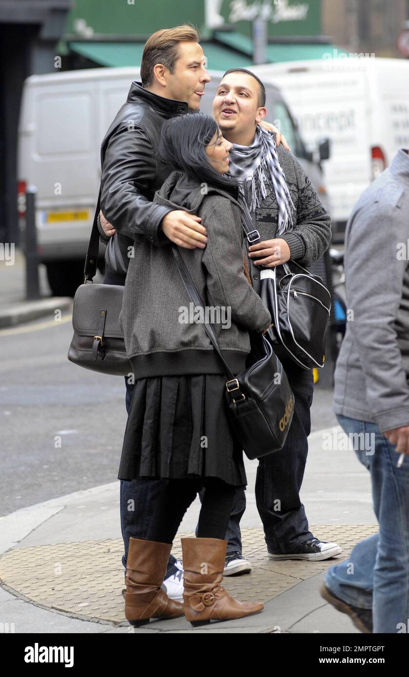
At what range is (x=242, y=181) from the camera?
13.3 feet

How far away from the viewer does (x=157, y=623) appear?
376 centimetres

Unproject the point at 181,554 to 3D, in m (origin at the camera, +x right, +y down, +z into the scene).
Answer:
(-0.10, 0.88, 4.58)

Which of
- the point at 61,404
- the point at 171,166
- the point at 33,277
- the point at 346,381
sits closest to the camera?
the point at 346,381

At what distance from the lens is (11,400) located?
8.52 metres

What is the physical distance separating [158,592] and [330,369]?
4903mm

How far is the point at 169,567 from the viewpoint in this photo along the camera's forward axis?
13.4 ft

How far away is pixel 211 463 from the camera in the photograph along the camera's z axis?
11.5 ft

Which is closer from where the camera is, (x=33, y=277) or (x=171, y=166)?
(x=171, y=166)

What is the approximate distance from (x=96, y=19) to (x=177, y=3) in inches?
78.4

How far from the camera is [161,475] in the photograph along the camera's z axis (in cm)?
350

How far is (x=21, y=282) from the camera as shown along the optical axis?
1684cm

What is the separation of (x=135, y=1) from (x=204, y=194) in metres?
19.7

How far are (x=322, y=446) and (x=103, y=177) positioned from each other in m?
3.22

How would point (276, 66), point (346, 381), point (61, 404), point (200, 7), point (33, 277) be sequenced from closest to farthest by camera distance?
point (346, 381), point (61, 404), point (33, 277), point (276, 66), point (200, 7)

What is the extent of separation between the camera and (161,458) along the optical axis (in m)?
3.51

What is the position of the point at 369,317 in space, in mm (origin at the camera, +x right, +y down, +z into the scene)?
(434, -56, 2945)

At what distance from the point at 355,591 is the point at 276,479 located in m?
1.14

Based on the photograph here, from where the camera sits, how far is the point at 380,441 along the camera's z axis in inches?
119

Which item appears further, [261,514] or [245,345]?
[261,514]

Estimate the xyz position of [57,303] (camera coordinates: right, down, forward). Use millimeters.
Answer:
(-1820, -432, 13883)

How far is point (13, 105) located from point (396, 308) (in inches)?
784

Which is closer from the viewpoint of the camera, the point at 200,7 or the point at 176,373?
the point at 176,373
